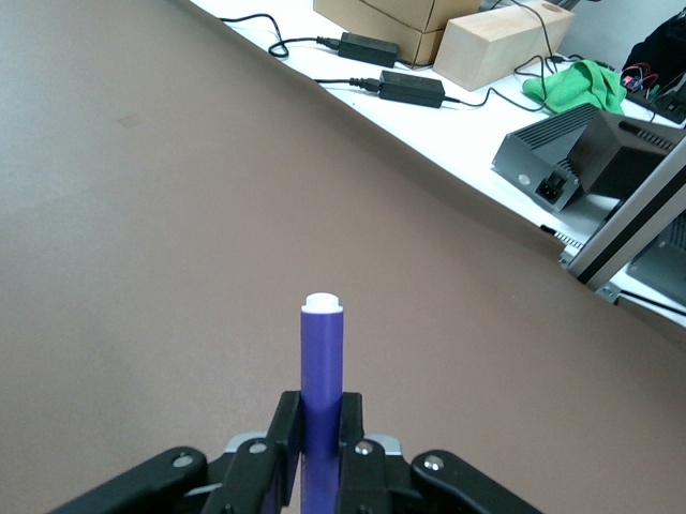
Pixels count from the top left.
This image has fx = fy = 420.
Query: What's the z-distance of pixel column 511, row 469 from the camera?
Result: Approximately 31.3 cm.
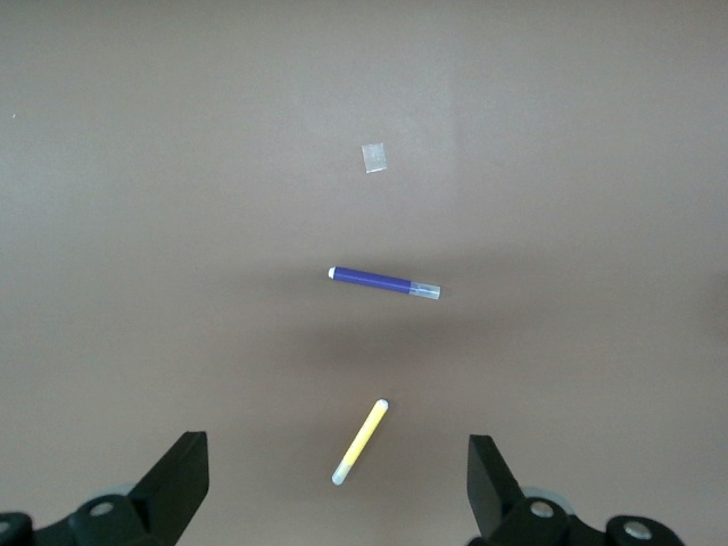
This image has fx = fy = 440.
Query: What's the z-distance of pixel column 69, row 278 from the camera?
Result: Approximately 54.5 cm.
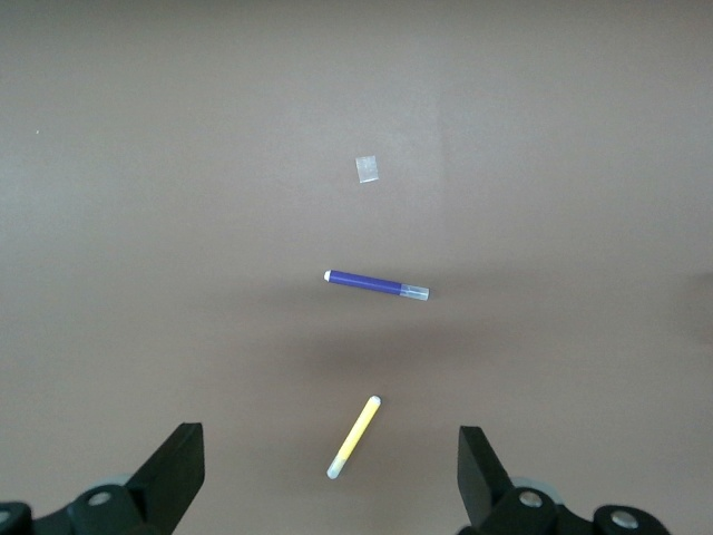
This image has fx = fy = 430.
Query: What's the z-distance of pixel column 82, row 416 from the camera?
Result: Approximately 60.6 cm.
